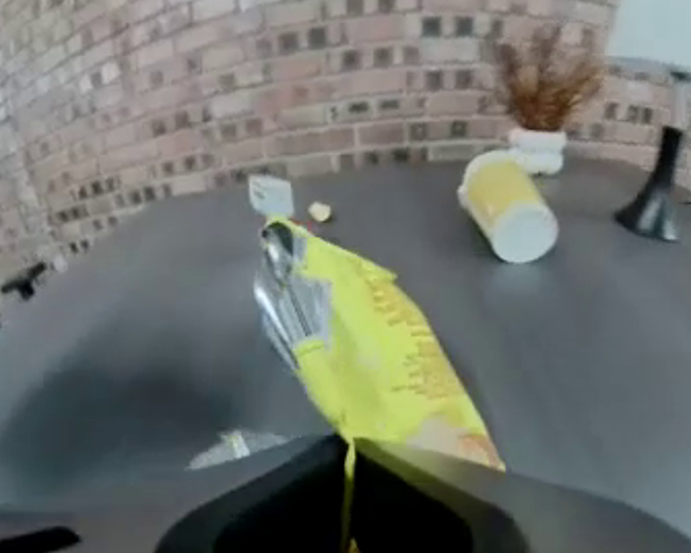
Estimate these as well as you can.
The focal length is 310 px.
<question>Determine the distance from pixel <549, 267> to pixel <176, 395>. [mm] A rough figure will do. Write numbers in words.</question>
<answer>three hundred forty-one millimetres</answer>
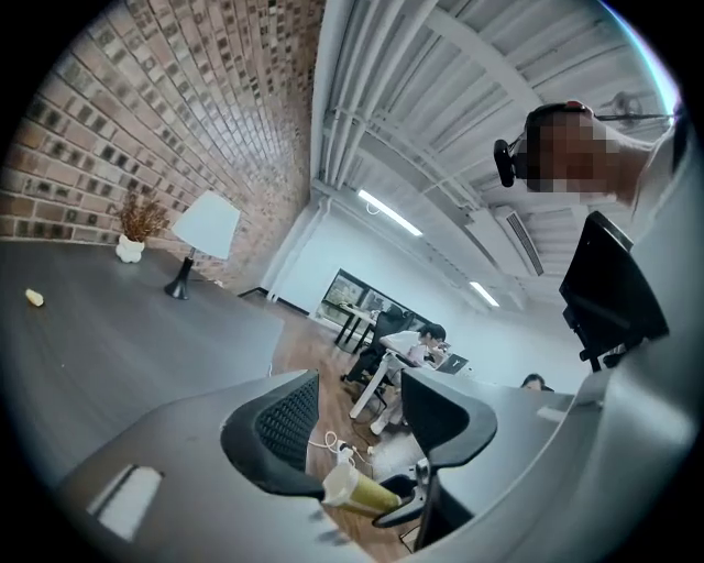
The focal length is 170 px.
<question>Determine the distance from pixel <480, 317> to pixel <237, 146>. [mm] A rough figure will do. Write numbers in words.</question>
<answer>six thousand thirty-five millimetres</answer>
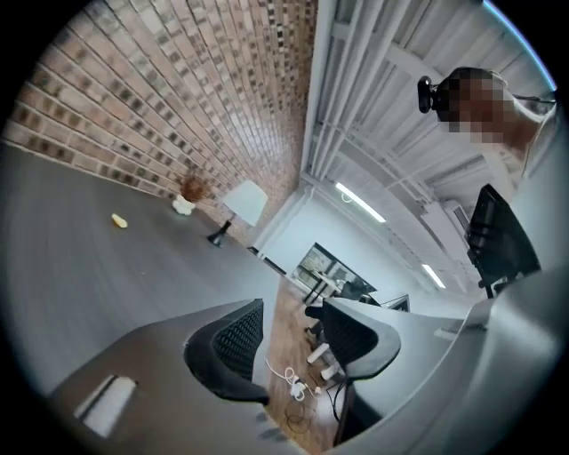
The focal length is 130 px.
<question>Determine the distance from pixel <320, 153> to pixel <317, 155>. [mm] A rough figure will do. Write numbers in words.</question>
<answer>one hundred sixty-nine millimetres</answer>
